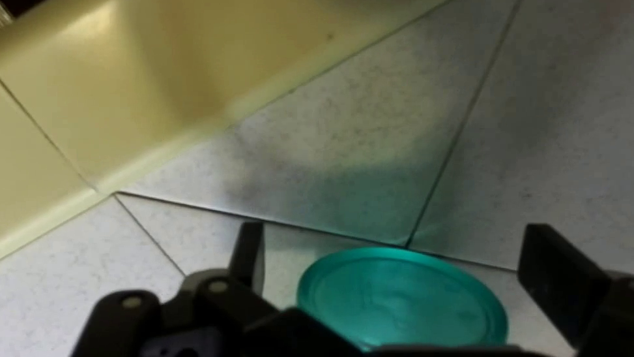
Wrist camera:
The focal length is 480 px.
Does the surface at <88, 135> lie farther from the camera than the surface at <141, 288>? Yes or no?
no
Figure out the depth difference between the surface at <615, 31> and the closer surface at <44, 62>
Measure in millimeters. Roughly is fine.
It's 22 mm farther away.
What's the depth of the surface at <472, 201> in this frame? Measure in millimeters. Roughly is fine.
Somewhere near 178 mm.
